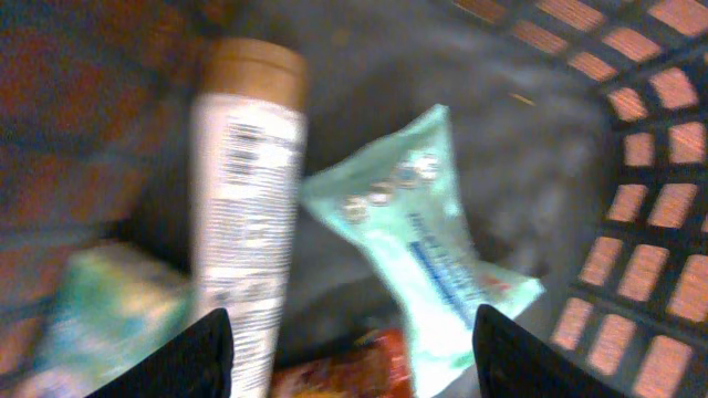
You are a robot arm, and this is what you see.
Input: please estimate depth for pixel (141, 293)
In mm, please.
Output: 154 millimeters
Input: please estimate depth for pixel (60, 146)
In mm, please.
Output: 127 millimeters
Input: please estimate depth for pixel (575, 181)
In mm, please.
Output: 209 millimeters
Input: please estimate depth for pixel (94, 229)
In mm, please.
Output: 161 millimeters
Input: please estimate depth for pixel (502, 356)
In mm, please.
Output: 77 millimeters
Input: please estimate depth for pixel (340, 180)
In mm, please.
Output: 177 millimeters
